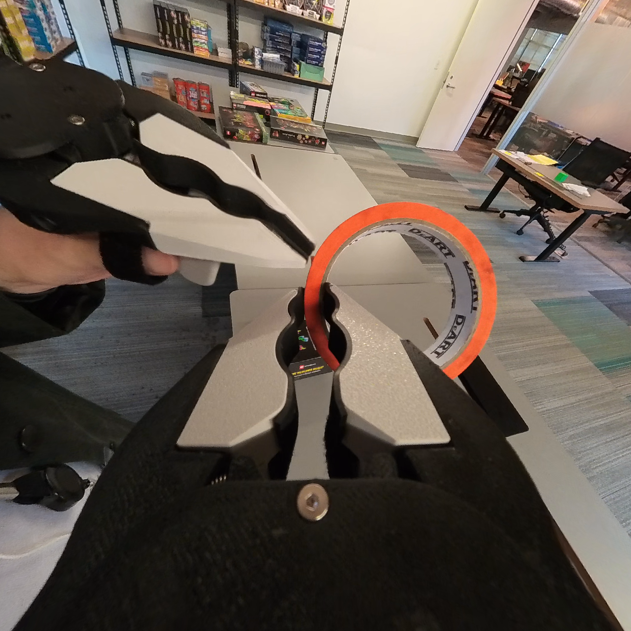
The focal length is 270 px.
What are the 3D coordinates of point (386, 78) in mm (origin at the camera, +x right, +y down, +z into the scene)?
(1072, -3586, 4055)

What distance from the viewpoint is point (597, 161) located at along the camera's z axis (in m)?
2.90

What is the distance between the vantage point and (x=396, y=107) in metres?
4.41

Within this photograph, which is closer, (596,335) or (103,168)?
(103,168)

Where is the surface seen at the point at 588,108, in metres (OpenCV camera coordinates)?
(3.416, -2.587, 3.338)

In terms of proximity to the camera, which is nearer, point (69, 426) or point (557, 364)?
point (69, 426)

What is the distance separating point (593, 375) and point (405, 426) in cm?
282.2

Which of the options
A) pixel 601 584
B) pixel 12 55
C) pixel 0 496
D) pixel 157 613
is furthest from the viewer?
pixel 12 55

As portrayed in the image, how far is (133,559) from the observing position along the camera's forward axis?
0.04 meters

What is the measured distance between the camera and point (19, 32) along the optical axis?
1778 millimetres

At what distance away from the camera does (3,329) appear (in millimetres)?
178

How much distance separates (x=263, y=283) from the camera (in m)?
0.87

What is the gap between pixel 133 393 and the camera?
125.8 centimetres

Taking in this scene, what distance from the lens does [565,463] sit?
64.7 cm

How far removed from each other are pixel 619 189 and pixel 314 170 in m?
4.91

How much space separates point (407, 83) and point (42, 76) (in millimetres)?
5569

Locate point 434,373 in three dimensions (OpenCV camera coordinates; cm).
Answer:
(3.6, 1.7, 8.2)

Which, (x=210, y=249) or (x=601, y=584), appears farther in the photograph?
(x=601, y=584)

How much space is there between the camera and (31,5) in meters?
1.87

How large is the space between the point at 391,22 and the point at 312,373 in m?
5.10

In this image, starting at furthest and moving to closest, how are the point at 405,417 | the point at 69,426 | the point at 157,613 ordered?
1. the point at 69,426
2. the point at 405,417
3. the point at 157,613

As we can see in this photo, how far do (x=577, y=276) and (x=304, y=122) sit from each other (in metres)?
3.25

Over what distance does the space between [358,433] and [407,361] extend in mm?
30
